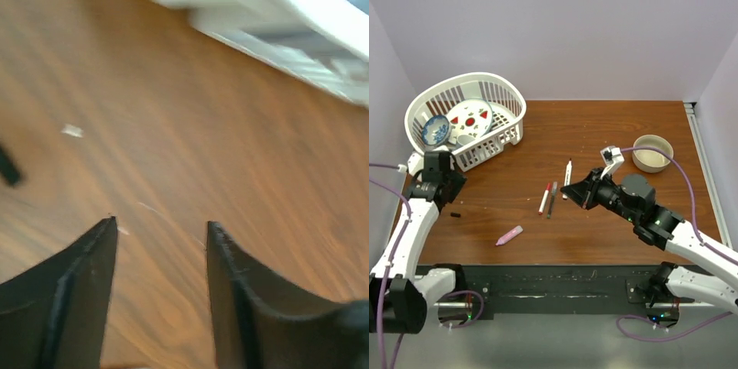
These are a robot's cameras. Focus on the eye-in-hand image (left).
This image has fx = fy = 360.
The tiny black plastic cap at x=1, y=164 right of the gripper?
no
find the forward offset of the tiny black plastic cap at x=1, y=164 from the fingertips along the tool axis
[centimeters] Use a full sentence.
In the pointing direction, the distance still to close between the jaws and the tiny black plastic cap at x=1, y=164 is 8.2 cm.
